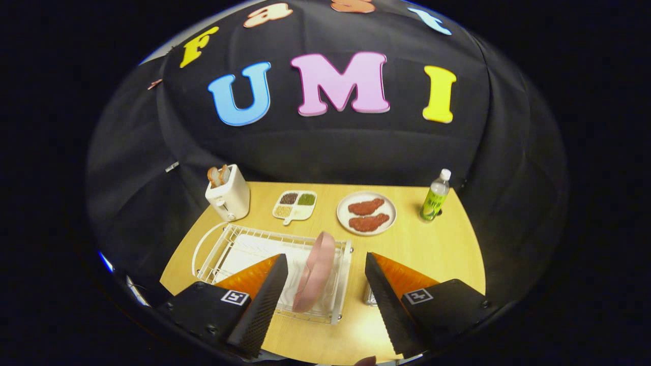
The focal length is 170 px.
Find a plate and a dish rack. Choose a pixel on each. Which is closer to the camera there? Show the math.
Plate: at (362, 196), depth ≈ 61.3 cm
Dish rack: at (245, 245), depth ≈ 46.4 cm
Compare the depths: 46.4 < 61.3
Closer: dish rack
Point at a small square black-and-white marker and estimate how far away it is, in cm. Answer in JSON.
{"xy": [234, 295], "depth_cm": 6.2}
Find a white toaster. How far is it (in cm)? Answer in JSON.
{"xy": [229, 197], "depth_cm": 49.8}
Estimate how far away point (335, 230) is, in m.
0.513
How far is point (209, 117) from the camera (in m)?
0.564
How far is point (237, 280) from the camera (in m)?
0.086
